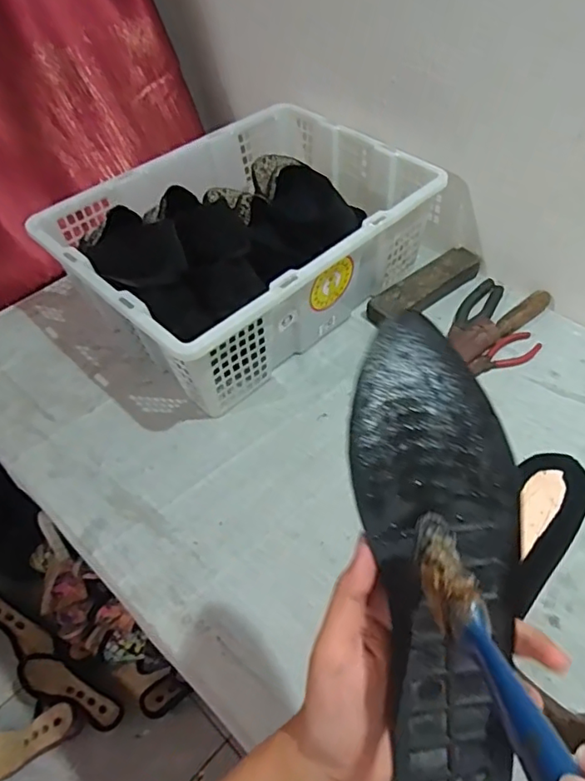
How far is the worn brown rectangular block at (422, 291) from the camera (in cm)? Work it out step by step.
Edges: (370, 322), (477, 255)
Physical size ≈ 19.4 cm
Size in pixels = sqrt((477 - 370)^2 + (322 - 255)^2) = 126 px
Focal length ≈ 570 px
Distance from the camera = focal length * physical size / size in pixels = 570 * 19.4 / 126 = 87.8 cm
